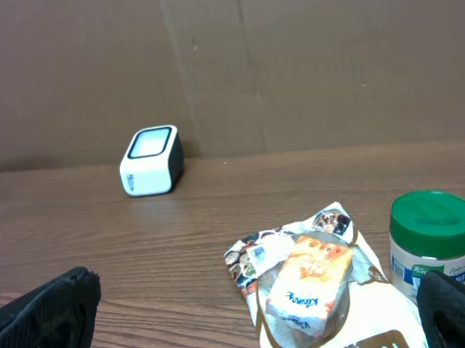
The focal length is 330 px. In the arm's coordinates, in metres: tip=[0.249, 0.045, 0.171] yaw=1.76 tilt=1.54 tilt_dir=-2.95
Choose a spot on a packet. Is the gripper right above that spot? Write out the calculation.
Packet: at (368, 316)
Going straight down, the gripper lands: below the picture
Gap right in the picture ~ 0.056 m
Gap up in the picture ~ 0.103 m
Picture right, in the arm's axes = (cos(yaw), sin(yaw)) = (cos(1.76), sin(1.76)) = (-0.188, 0.982)
Picture up, in the arm's axes = (-sin(yaw), cos(yaw)) = (-0.982, -0.188)
Move = gap right * picture right + gap up * picture up = 0.056 * (-0.188, 0.982) + 0.103 * (-0.982, -0.188) = (-0.112, 0.036) m
Target = tip + move = (0.249, 0.045) + (-0.112, 0.036) = (0.137, 0.081) m
Distance to move = sqrt((-0.112)**2 + 0.036**2) = 0.118 m
Lined up (within 0.02 m)? 0.118 >= 0.02, so no
